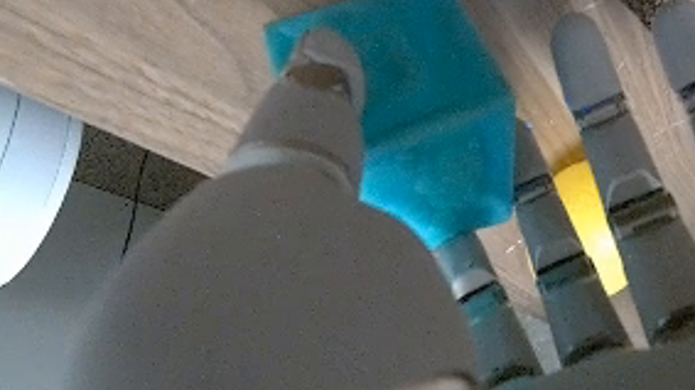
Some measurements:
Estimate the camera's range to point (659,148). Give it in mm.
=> 264
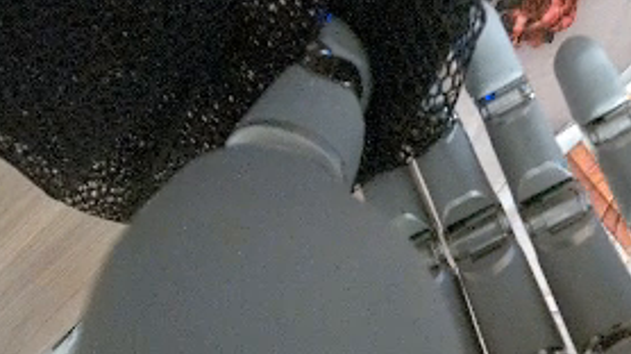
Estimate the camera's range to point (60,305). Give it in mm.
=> 522
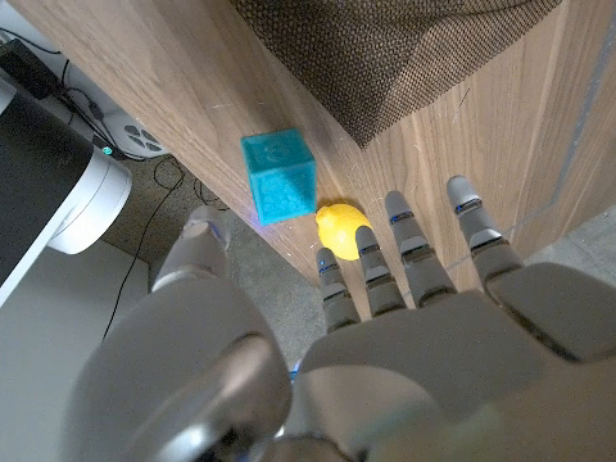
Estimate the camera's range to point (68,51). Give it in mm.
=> 196
